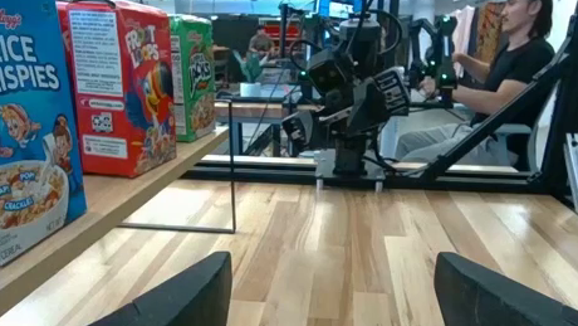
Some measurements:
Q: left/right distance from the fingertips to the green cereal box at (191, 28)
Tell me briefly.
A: 12.3 cm to the left or so.
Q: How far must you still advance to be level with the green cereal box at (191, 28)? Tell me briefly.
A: About 34.8 cm along the axis.
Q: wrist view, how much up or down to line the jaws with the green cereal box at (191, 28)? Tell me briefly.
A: It's 7.9 cm up.
